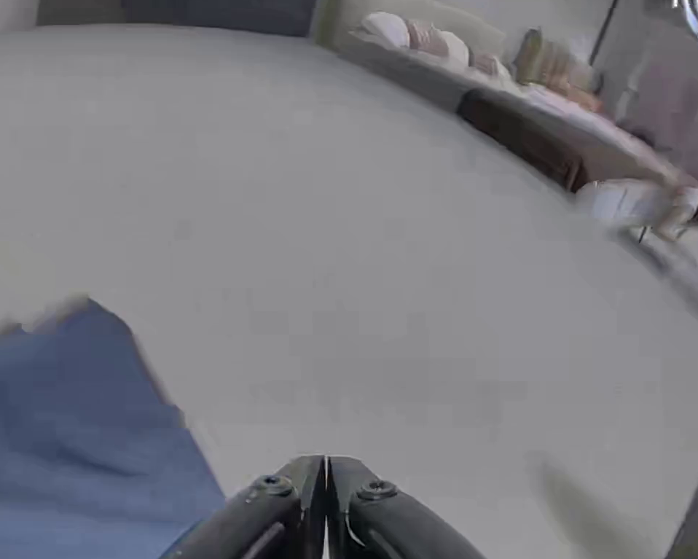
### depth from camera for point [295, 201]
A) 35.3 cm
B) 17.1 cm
A

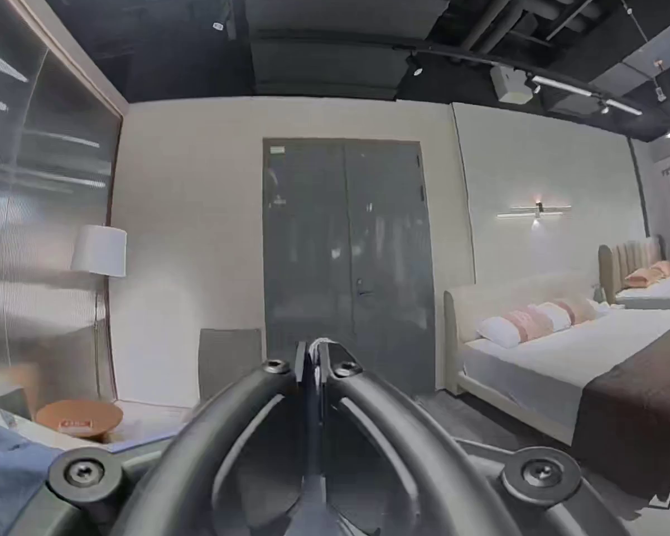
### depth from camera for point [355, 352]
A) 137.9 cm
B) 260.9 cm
B

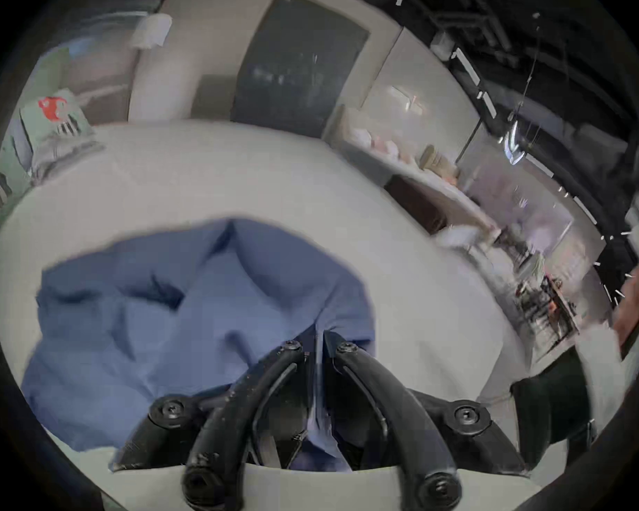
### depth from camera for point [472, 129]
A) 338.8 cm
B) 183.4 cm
A

